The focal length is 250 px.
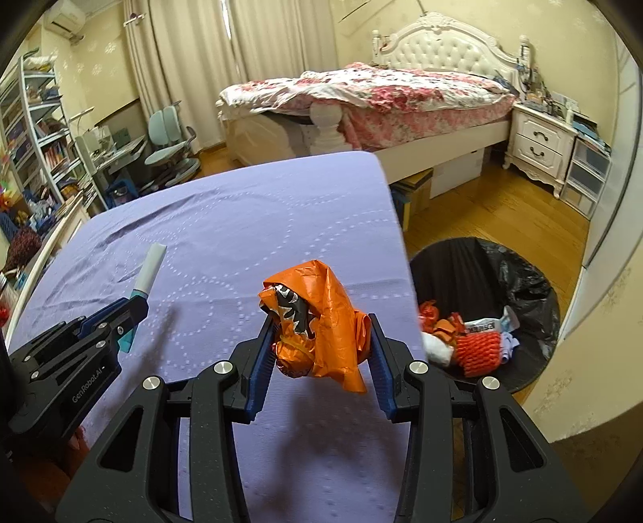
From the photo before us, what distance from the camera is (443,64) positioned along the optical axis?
1.66 m

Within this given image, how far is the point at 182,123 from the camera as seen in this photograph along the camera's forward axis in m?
1.98

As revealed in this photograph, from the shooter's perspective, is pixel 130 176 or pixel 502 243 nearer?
pixel 502 243

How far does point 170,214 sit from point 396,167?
2.868 ft

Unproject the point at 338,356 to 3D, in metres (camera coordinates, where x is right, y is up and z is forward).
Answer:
(0.006, -0.035, 0.086)

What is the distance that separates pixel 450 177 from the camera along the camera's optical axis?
1249 mm

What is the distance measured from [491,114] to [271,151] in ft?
4.45

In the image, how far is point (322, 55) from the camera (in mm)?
2468

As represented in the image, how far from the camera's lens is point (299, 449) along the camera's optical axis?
0.11 meters

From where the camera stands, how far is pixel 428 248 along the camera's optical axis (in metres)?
0.38

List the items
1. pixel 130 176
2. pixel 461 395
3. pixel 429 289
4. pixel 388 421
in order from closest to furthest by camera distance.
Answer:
pixel 461 395 → pixel 388 421 → pixel 429 289 → pixel 130 176

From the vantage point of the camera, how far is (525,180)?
1364mm

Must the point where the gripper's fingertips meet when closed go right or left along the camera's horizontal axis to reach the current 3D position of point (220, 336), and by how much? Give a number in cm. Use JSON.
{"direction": "left", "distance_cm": 7.9}

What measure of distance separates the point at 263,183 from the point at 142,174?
282.4 centimetres

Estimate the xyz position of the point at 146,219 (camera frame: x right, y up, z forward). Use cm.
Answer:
(-30.0, 6.8, 34.1)

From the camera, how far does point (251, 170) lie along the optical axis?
0.38m

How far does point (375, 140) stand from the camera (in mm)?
781

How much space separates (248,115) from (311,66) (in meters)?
2.25

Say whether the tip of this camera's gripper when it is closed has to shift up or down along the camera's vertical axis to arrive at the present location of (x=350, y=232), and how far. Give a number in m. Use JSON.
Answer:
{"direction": "up", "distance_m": 0.062}

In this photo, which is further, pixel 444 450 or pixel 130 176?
pixel 130 176

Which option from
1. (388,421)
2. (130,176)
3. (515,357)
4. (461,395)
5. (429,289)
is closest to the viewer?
(461,395)

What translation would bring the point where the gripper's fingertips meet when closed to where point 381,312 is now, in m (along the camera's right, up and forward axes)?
(0.039, 0.000, 0.035)

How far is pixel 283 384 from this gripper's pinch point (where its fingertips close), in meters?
0.05

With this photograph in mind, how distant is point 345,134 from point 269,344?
0.74m

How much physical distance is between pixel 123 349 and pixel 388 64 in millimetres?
3306

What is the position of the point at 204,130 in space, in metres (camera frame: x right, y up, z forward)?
(-1.402, 1.531, 2.408)

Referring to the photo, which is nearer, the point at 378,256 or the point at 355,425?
the point at 355,425
